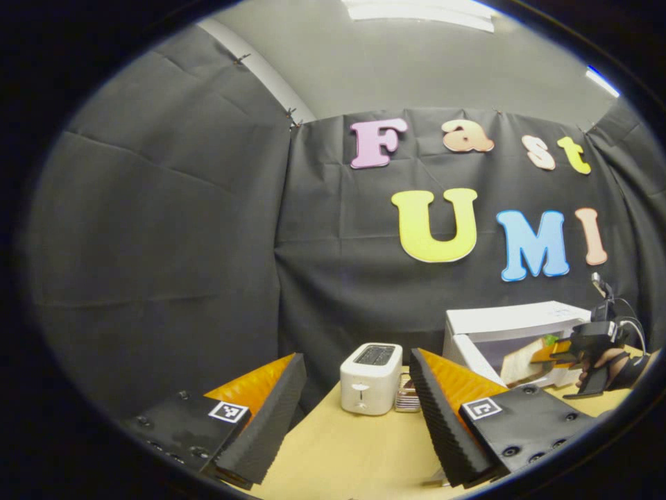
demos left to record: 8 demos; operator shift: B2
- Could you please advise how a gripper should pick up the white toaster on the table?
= Make sure it is unplugged and cool, then grip it gently by its sides, keeping clear of the slots and lever.
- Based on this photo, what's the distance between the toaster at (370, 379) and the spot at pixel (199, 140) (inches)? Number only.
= 37.7
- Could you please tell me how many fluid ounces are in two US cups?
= Two US cups are equal to 16 US fluid ounces.
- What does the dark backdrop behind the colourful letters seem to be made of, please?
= Black fabric
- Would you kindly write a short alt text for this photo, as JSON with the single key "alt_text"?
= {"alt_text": "Fisheye view past two gripper fingers towards a table with white appliances, below colourful letters reading Fast UMI."}
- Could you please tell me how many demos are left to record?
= There are 8 demos left to record.
